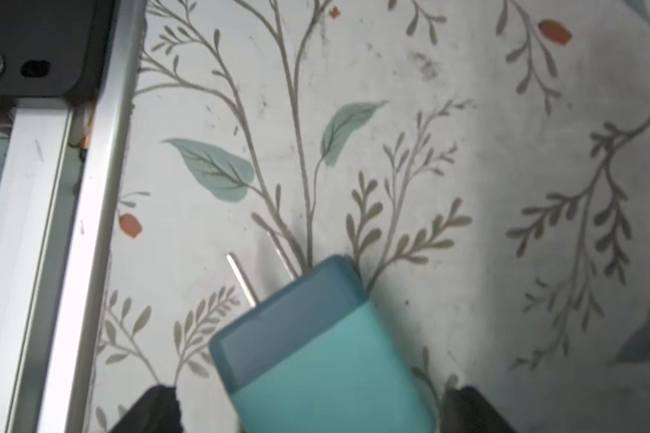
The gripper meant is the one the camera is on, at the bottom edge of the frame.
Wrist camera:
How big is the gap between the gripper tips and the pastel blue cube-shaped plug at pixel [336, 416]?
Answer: My estimate: 0.6 centimetres.
